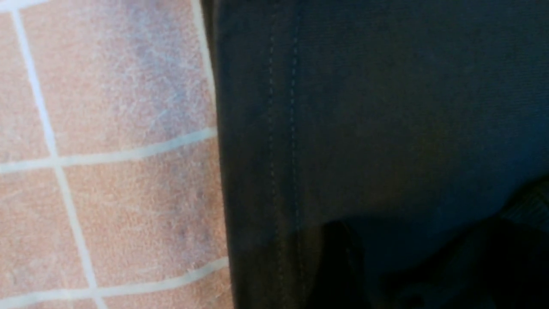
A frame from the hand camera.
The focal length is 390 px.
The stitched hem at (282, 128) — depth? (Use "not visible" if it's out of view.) 10.1 cm
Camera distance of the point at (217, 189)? 11.0 cm
